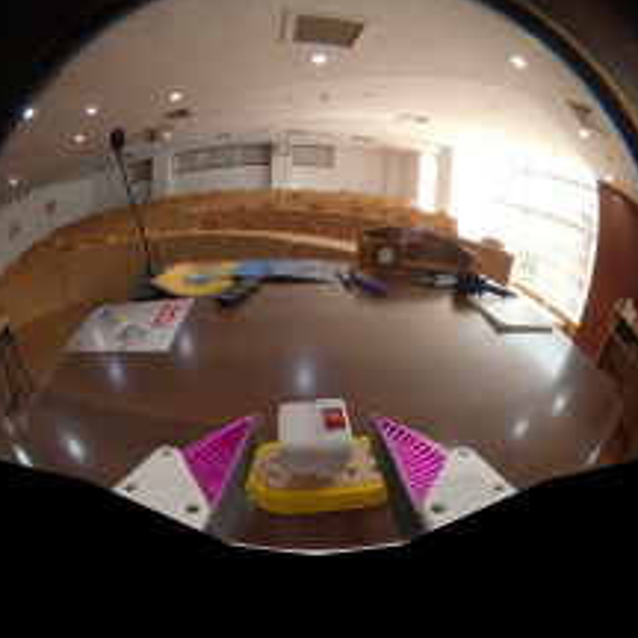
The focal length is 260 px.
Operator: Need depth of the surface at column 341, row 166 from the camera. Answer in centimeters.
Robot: 643.7 centimeters
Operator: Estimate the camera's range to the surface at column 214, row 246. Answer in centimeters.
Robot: 229.9 centimeters
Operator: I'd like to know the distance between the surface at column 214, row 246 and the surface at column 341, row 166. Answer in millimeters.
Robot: 5746 millimeters
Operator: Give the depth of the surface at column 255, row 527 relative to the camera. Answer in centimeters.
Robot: 15.6 centimeters
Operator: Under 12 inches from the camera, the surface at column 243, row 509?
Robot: Yes
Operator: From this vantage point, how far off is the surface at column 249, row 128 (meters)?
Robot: 3.993 meters
